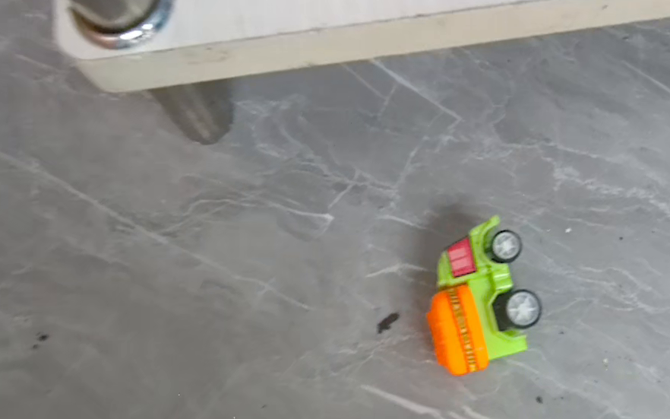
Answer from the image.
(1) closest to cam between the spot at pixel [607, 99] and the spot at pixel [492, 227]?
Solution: spot at pixel [492, 227]
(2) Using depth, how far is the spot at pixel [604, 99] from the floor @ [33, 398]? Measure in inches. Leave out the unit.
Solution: 10.3
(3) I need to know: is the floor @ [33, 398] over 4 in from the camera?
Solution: yes
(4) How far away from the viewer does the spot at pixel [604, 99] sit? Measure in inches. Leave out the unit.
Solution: 8.6
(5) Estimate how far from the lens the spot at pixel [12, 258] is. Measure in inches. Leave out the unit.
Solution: 9.2
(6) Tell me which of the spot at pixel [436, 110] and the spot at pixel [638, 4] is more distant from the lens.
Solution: spot at pixel [436, 110]
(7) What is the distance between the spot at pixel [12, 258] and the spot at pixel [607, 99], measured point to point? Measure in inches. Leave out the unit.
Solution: 10.2
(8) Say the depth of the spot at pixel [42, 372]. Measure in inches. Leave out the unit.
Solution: 8.5
